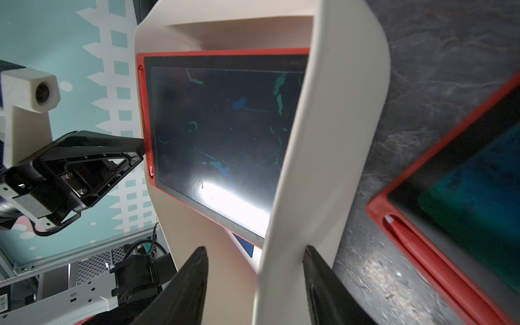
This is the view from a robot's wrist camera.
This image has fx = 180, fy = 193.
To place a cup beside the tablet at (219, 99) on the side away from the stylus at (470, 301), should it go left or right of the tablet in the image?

left

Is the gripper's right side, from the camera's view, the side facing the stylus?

yes

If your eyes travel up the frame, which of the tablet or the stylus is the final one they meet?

the tablet

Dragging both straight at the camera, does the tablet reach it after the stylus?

yes

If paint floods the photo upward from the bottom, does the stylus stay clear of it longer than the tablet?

no

